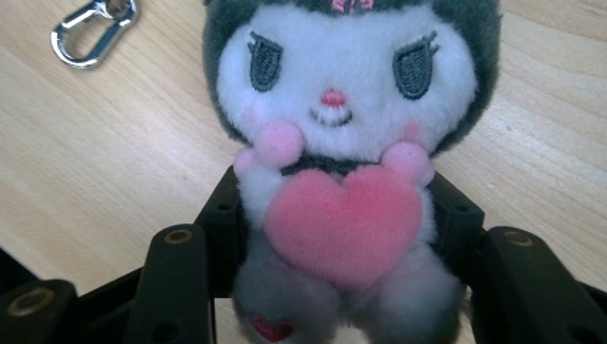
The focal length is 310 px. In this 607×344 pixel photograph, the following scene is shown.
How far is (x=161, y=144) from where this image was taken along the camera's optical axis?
0.161 meters

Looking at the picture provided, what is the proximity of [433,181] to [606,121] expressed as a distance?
11.5cm

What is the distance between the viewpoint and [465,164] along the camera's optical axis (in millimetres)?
147

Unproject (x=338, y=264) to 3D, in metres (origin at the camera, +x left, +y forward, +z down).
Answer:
(-0.008, 0.069, 0.021)

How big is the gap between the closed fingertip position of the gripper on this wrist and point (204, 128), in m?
0.080

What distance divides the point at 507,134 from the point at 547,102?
22 mm

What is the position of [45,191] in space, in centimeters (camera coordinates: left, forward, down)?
(14.0, 16.8, 1.1)

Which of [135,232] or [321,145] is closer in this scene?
[321,145]

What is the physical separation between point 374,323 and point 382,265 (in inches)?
0.52

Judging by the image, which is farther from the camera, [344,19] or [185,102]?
[185,102]

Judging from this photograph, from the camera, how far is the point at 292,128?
2.93 inches

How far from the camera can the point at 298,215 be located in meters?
0.071

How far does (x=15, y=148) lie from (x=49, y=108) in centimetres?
3.0

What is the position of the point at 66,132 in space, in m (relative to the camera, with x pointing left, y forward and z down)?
(0.127, 0.166, -0.021)

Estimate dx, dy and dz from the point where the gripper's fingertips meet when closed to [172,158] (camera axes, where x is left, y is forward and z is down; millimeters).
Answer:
(76, 48, -13)

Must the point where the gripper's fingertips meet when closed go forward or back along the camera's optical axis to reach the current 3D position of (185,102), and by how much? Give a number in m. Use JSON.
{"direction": "forward", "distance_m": 0.046}

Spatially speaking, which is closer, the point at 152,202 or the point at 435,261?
the point at 435,261

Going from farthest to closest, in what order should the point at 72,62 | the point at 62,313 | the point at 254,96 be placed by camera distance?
the point at 72,62
the point at 254,96
the point at 62,313

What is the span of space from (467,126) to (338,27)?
4.3 centimetres

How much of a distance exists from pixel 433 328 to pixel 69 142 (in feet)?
0.620

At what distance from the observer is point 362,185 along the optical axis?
2.86 inches

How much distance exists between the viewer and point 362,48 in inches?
2.72

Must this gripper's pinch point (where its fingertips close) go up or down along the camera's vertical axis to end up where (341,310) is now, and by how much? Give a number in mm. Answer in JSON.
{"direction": "down", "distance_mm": 26}

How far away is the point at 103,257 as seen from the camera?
0.544ft

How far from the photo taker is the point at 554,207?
144mm

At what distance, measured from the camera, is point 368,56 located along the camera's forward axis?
70mm

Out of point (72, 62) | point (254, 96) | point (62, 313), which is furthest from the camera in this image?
point (72, 62)
